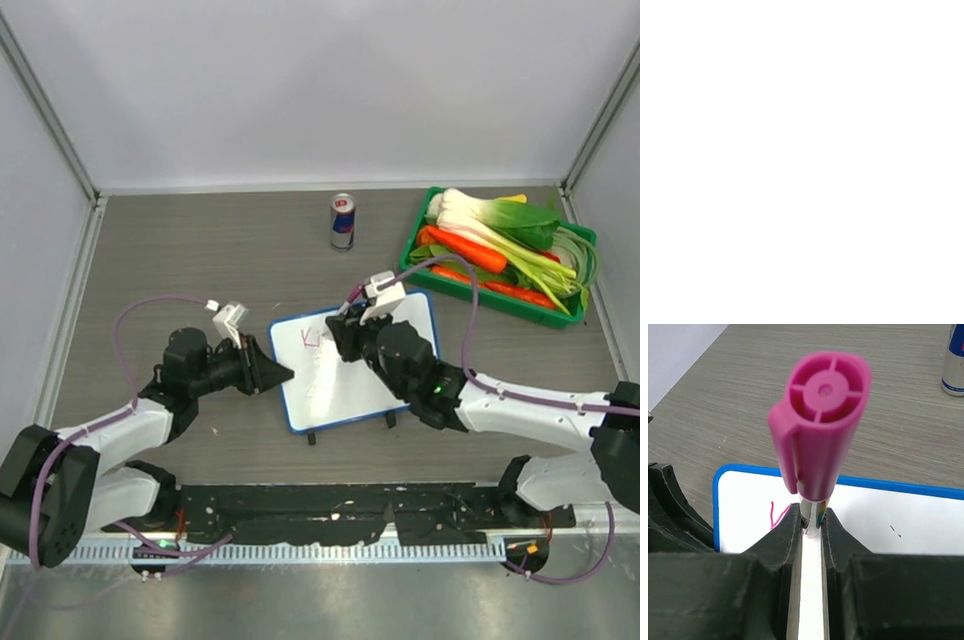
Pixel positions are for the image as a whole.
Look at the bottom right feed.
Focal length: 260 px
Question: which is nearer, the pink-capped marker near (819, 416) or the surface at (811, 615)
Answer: pink-capped marker near (819, 416)

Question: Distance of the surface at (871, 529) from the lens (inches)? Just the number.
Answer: 7.1

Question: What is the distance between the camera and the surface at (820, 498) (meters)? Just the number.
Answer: 0.082

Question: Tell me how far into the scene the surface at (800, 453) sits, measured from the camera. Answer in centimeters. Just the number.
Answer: 5.5

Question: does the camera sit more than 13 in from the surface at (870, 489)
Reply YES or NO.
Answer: NO

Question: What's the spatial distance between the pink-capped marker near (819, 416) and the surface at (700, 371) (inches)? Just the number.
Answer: 25.2

